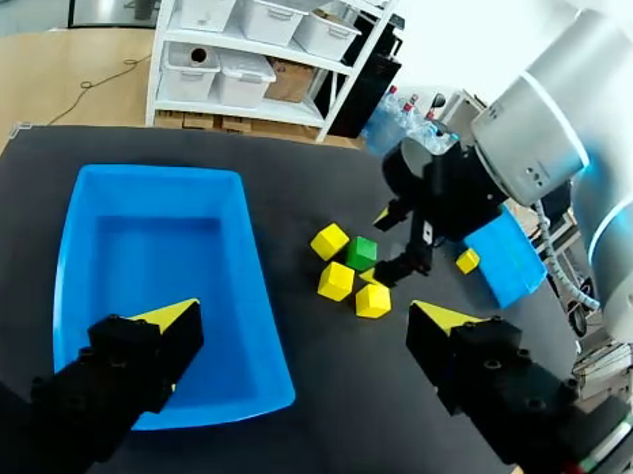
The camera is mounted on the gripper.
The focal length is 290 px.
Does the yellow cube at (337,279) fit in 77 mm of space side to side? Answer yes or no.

Yes

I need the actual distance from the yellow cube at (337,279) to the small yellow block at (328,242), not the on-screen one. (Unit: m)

~0.05 m

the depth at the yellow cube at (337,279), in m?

~0.31 m

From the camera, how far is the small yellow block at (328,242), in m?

~0.34 m

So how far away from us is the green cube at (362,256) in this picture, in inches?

~14 in

